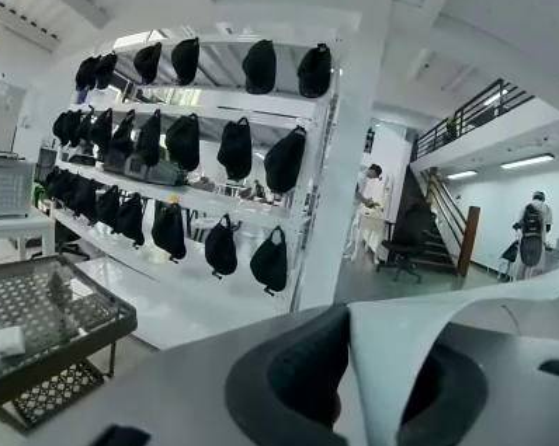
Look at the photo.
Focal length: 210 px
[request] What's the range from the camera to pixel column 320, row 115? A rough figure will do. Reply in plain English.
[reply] Estimated at 3 feet.
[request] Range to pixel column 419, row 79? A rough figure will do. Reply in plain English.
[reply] Pixel column 419, row 79 sits about 17 feet away.
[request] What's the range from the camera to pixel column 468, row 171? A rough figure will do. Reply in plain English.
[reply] I'd estimate 13 feet.
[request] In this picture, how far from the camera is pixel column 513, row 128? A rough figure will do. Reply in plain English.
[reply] Close to 6 feet.
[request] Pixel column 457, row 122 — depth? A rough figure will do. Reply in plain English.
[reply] Depth: 12 feet.
